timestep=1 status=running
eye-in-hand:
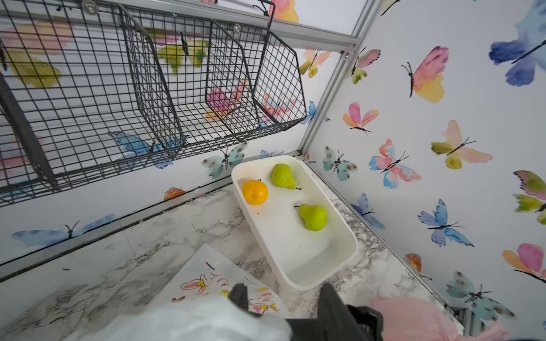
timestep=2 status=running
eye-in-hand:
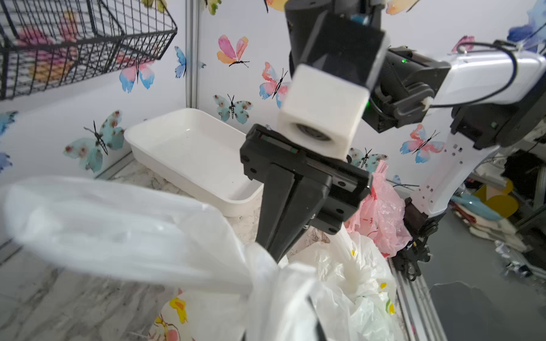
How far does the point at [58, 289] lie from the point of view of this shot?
31.6 cm.
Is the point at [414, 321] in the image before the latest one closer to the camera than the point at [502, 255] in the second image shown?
Yep.
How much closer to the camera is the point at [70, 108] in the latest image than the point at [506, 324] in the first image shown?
13.4 cm.
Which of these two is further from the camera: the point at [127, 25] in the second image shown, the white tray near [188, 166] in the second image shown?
The white tray near [188, 166] in the second image shown.
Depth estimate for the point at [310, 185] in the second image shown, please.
13.3 cm.
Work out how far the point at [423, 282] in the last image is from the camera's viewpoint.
49.1 cm.
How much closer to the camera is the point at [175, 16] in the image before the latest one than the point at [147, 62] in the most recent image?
27.5 cm.
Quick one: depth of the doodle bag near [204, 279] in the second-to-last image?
43.4 cm.
